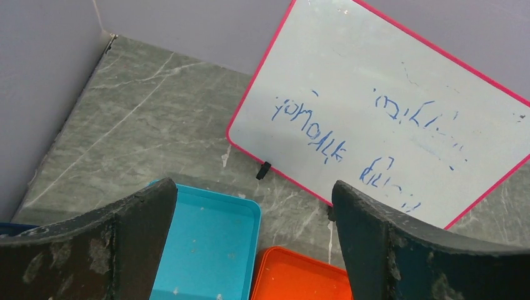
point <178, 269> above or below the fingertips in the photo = Below.
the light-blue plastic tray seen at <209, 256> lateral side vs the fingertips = Left.
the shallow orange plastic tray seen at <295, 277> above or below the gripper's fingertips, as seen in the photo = Below.
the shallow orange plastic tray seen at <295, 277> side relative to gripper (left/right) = Right.
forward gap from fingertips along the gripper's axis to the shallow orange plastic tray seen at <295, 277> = 1.7 inches.
